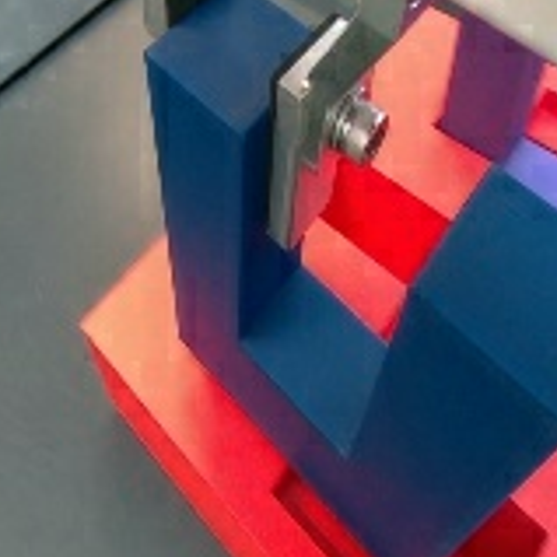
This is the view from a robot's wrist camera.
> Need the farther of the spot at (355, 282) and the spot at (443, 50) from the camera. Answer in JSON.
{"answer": "spot at (443, 50)"}
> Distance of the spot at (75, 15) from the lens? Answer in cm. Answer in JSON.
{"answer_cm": 40.9}
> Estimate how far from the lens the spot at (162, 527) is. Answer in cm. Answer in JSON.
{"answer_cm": 23.4}
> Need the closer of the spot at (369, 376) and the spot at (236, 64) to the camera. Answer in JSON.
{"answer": "spot at (236, 64)"}
